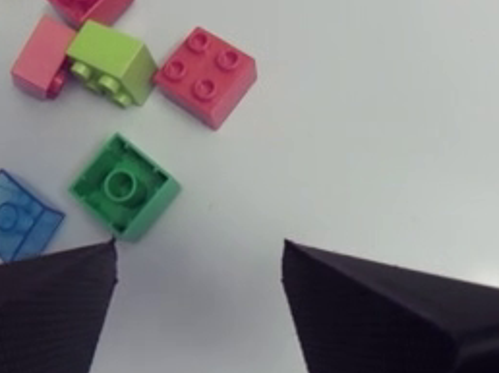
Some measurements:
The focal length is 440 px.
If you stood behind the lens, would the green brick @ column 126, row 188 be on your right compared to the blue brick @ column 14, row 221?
yes
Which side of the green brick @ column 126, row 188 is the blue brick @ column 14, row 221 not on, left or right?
right
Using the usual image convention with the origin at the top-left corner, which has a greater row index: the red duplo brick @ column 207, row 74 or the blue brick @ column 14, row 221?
the blue brick
